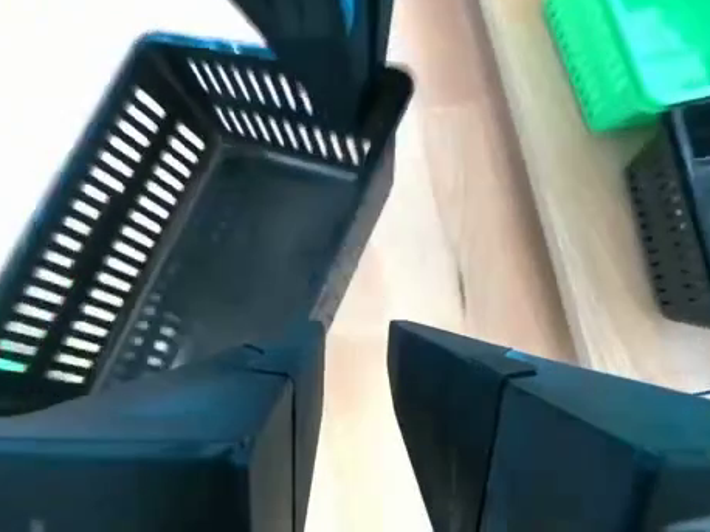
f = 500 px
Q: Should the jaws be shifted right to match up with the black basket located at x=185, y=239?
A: no
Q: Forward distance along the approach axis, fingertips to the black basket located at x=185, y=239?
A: Close to 118 mm.
